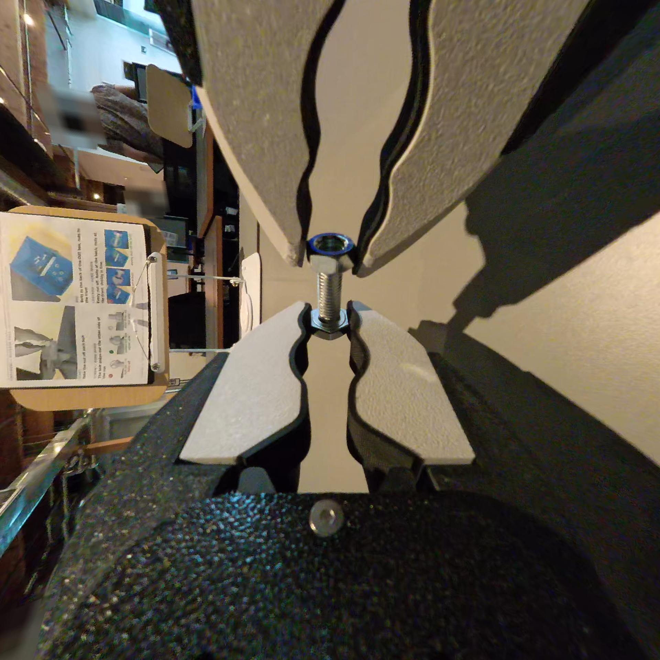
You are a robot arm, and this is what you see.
Seen from the camera, which is farther off, the nut @ column 331, row 254 or the wooden board @ column 89, row 393?
The wooden board.
Camera-to-point column 601, row 218 range, in metres?
0.094 m.
What distance is point column 149, row 139 from the camera at, in metres?
2.457 m.
Is the bolt @ column 327, row 298 further back in the scene than point column 48, row 365? Return a boolean.
False
which one is more distant point column 16, row 585 or the printed instruction sheet @ column 71, row 300
Point column 16, row 585.
For my depth test, please say which of point column 55, row 249 and point column 181, row 406 is the farther object.
Point column 55, row 249.
The wooden board @ column 89, row 393 is how far from the printed instruction sheet @ column 71, row 300, in metres?
0.163 m.
